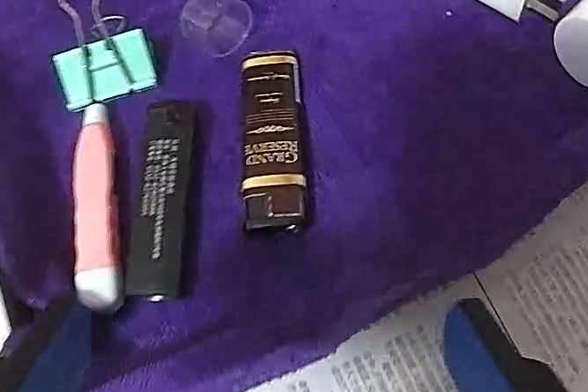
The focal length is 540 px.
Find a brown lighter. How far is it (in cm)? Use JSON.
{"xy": [273, 142], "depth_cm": 20.1}
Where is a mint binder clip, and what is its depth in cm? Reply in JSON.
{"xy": [105, 71], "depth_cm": 22.9}
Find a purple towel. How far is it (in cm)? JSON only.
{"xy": [346, 8], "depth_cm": 24.4}
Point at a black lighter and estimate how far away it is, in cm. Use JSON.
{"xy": [165, 202], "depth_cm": 19.5}
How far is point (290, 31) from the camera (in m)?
0.240
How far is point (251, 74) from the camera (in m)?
0.219
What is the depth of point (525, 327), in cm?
16.9
